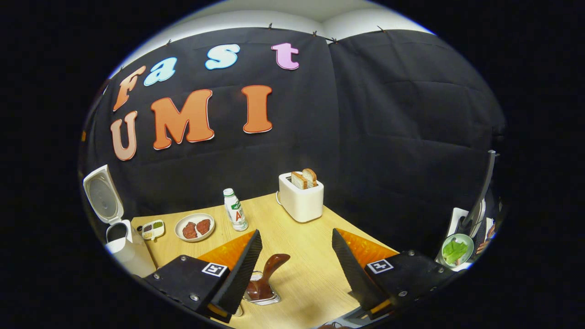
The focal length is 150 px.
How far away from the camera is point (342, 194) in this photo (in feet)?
3.420

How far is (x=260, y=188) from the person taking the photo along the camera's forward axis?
86.5 cm

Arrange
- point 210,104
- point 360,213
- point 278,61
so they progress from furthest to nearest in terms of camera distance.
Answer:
1. point 360,213
2. point 278,61
3. point 210,104

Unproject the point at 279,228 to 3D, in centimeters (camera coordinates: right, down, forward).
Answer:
(-5.4, 26.7, 51.8)

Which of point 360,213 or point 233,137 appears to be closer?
point 233,137

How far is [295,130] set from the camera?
2.806ft

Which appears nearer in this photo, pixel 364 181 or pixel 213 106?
pixel 213 106

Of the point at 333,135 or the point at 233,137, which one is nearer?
the point at 233,137

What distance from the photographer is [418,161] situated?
52.9 centimetres

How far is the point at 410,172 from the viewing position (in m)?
0.578

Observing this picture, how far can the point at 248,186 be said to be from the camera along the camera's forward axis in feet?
2.714

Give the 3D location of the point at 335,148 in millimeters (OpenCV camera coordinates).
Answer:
(305, -156, 1029)

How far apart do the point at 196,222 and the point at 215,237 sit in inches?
6.39

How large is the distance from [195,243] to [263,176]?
57.1 centimetres

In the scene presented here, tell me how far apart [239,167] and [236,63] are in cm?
69.3

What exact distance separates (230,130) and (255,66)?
45.6 centimetres

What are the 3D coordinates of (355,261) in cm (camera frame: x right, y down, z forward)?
(4.6, 7.9, 7.8)

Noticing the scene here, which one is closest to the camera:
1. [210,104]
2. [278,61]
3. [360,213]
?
[210,104]

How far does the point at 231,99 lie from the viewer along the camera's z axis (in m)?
0.639

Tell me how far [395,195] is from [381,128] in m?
0.438

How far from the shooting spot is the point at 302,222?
53.6 centimetres

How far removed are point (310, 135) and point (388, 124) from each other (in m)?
0.495

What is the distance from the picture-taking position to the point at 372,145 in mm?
765
